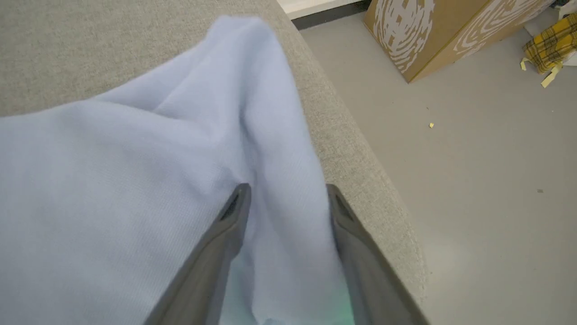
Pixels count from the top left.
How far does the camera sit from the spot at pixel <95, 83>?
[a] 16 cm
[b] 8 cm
a
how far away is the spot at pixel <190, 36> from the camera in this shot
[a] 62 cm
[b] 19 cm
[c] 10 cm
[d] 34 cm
b
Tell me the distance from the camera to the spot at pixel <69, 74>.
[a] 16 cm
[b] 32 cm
a
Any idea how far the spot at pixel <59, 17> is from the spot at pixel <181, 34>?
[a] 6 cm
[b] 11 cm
b
